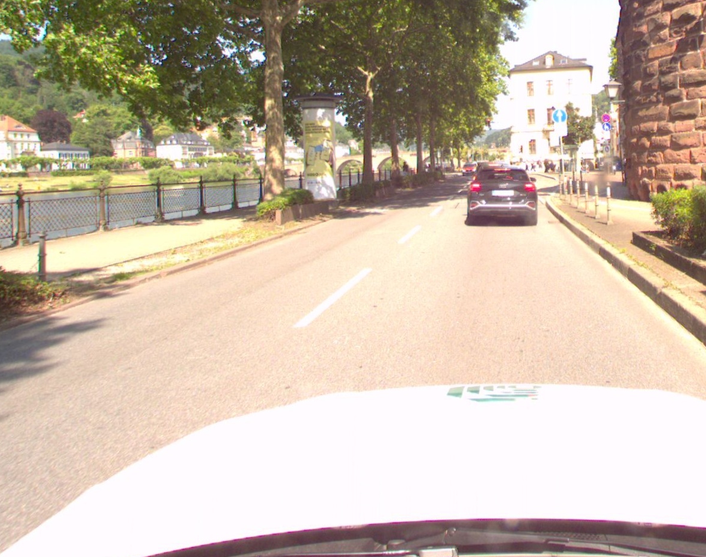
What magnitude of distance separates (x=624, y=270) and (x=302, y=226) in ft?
35.4

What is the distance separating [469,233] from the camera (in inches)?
505

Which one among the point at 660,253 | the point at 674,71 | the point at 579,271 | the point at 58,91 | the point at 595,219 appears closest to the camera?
the point at 660,253

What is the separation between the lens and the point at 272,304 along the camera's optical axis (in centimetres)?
729

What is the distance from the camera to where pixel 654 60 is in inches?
570

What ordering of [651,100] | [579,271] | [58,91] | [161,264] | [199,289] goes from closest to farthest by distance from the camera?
[579,271] < [199,289] < [161,264] < [651,100] < [58,91]

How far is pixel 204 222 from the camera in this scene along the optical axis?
60.1ft

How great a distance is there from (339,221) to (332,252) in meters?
7.10

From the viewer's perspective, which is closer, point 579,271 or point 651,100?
point 579,271

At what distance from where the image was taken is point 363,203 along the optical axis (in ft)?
82.1

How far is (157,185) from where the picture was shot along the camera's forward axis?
61.7 ft

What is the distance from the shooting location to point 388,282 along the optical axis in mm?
7947

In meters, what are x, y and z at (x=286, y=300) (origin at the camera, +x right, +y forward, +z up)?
(-0.70, 7.42, -0.22)

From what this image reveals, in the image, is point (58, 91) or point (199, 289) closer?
point (199, 289)

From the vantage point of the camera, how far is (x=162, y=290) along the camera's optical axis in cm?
928

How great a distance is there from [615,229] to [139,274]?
8.45 m

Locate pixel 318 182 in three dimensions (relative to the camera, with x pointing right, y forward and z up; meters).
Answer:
(-1.18, 22.57, 3.59)

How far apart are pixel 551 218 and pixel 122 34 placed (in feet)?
37.5

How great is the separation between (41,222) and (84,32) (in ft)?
15.4

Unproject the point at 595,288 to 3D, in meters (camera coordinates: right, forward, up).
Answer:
(2.92, 6.77, -0.17)

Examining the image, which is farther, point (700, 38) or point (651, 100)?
point (651, 100)

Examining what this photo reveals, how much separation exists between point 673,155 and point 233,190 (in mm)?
15965

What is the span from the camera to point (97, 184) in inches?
644
